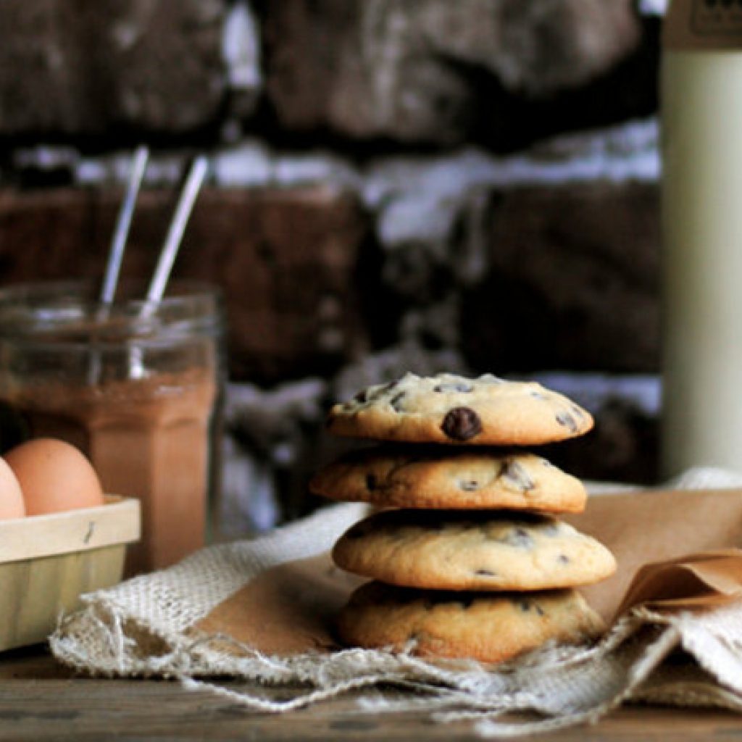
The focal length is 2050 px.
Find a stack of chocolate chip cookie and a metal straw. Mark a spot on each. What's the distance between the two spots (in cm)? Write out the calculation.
Stack of chocolate chip cookie: at (461, 519), depth ≈ 70.6 cm
Metal straw: at (122, 225), depth ≈ 92.5 cm
Gap across the image ≈ 18.5 cm
Depth gap = 92.5 - 70.6 = 21.9 cm
Total distance = √(gap across the image² + depth gap²) = √(18.5² + 21.9²) = 28.7 cm
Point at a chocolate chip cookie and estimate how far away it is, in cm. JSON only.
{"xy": [472, 551], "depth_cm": 68.5}
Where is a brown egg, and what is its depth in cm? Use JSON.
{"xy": [54, 476], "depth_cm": 75.4}
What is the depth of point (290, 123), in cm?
105.7
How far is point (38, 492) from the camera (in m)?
0.749
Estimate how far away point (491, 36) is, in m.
1.057
